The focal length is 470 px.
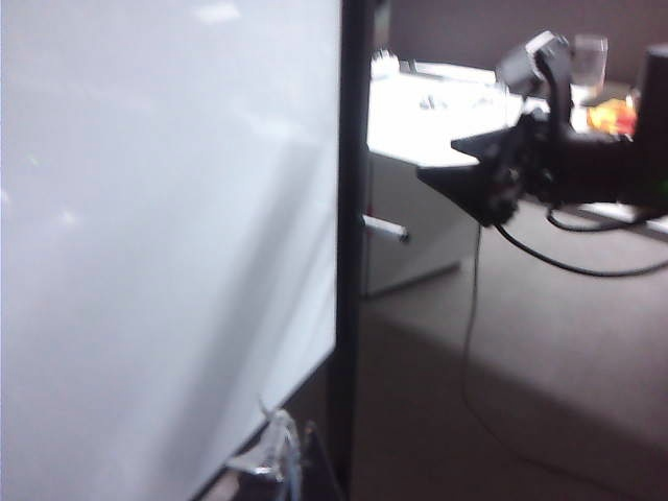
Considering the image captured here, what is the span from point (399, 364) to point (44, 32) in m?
1.429

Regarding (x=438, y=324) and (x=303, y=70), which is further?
(x=438, y=324)

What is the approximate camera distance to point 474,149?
1.463 feet

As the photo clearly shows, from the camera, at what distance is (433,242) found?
1824mm

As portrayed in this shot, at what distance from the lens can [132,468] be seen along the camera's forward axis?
37.4 cm

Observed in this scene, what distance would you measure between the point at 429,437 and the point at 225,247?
1.107 m

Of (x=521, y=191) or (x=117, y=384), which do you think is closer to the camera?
(x=117, y=384)

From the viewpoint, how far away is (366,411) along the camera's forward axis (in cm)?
138.4

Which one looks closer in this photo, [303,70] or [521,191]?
[521,191]

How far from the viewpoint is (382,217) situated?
161.7 cm

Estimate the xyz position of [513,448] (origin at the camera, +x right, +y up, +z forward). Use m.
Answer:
(0.458, -0.530, 1.284)

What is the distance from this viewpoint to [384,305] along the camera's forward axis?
1784 mm

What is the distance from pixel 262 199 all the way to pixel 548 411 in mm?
1285

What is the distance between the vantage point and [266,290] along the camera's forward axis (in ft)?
1.508

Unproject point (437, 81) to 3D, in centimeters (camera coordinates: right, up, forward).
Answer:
(30.1, 53.8, 150.6)

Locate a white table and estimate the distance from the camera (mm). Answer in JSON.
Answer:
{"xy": [437, 115], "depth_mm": 1243}

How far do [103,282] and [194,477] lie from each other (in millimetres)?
249

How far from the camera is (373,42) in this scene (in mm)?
446
